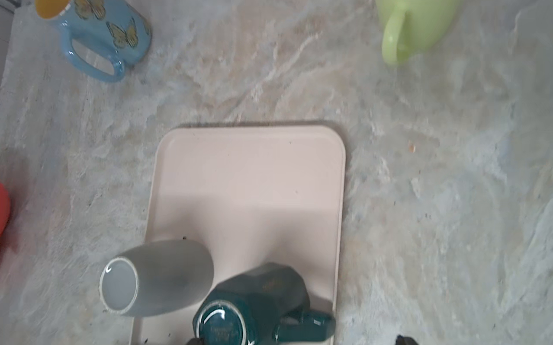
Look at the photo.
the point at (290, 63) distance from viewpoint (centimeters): 39
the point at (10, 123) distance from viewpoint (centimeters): 60
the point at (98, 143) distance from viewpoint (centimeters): 50
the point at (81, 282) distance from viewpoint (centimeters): 46
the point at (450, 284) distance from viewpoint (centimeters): 27
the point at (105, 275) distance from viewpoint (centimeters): 31
